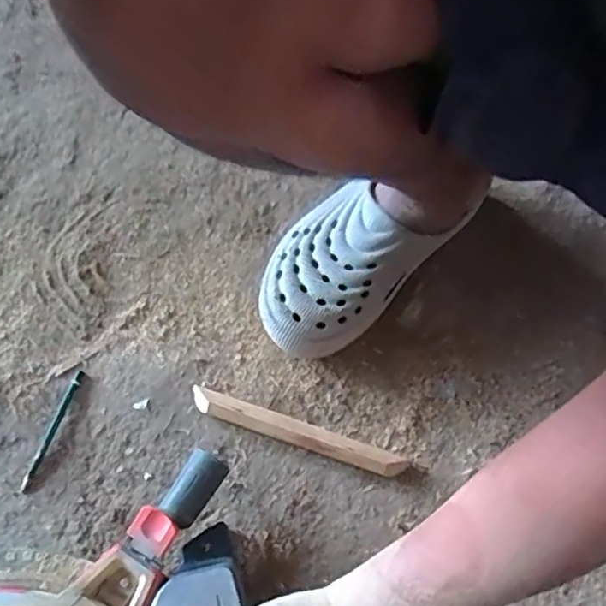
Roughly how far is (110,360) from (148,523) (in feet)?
0.68

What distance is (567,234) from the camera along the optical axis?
736 millimetres

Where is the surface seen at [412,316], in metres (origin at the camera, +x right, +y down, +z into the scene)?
(0.115, 0.021, 0.674)

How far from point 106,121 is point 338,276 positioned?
1.126ft

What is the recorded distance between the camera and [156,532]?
1.630ft

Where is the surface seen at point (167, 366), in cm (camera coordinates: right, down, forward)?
(-14.0, 7.1, 64.7)

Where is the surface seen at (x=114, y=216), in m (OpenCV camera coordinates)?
(-0.206, -0.085, 0.717)

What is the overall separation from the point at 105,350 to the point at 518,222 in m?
0.47

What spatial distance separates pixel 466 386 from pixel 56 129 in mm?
536

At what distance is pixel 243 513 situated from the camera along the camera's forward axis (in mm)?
586

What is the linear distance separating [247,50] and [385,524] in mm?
448

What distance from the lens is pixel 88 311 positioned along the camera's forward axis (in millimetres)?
673

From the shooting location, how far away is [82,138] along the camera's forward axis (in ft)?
2.47

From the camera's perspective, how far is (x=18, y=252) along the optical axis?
0.70 metres

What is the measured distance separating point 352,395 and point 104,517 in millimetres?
274

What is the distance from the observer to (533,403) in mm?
640

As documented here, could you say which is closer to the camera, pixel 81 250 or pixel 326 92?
pixel 326 92

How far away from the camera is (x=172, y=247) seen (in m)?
0.71

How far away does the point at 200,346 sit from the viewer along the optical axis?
26.00 inches
